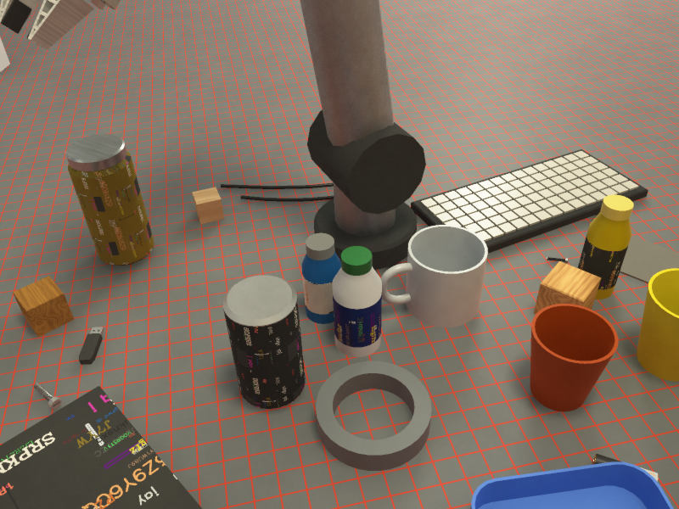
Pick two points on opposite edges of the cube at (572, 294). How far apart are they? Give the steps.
Real span: about 6.0 cm
Edges: (539, 285), (593, 301)
Span in the image = sqrt((593 - 539)^2 + (301 - 285)^2) = 56 px
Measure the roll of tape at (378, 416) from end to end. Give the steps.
Real span: about 10.4 cm
Edges: (317, 416), (430, 416)
Span in the image = 430 - 317 = 113 px
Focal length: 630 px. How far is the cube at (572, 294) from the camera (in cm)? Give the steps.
Distance from the camera = focal length * real span / span in the image = 630 * 6.0 / 56 = 67.5 cm
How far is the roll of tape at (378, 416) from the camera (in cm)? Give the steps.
Distance from the camera = focal length * real span / span in the image = 630 * 10.4 / 113 = 58.0 cm
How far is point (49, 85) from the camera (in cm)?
123.8
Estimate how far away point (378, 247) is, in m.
0.750
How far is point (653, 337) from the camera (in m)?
0.605
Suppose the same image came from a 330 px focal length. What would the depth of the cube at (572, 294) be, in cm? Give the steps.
Distance from the camera = focal length * real span / span in the image = 330 * 6.0 / 56 = 35.4 cm
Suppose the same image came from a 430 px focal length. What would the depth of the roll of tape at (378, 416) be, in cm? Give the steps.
Distance from the camera = focal length * real span / span in the image = 430 * 10.4 / 113 = 39.6 cm
